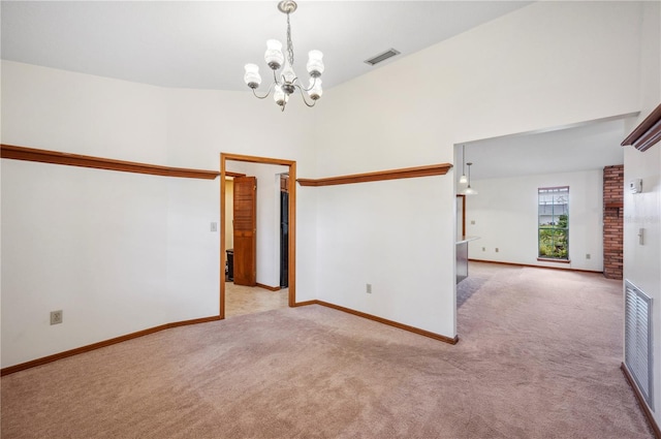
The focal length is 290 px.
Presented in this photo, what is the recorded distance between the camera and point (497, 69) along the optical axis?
2812mm

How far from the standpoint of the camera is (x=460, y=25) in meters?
2.84

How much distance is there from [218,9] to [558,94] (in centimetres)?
294

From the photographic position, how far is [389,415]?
1.99m

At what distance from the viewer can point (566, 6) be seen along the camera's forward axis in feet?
7.99

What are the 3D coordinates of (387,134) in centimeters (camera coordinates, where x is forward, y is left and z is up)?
(367, -72, 107)

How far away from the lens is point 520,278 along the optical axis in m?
6.57

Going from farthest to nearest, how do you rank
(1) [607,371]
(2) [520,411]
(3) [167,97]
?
(3) [167,97] → (1) [607,371] → (2) [520,411]

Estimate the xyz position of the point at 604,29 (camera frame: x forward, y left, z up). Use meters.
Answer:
(2.29, -2.16, 1.50)

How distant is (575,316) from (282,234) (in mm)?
4585

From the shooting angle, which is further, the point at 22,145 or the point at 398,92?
the point at 398,92

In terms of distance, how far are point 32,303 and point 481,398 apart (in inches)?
155

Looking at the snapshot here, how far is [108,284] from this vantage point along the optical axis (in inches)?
122

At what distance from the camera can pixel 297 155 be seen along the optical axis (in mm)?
4332

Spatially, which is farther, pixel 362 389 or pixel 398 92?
pixel 398 92

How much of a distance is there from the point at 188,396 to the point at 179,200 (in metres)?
2.22

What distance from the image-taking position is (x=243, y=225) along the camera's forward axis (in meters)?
5.66

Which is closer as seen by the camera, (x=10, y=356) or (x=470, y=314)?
(x=10, y=356)

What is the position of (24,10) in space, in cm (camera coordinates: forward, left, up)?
(223, 235, 160)

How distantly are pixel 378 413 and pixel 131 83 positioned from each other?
4076mm

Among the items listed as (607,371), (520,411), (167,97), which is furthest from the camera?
(167,97)

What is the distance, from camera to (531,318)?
389 cm

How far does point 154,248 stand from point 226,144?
1.57m
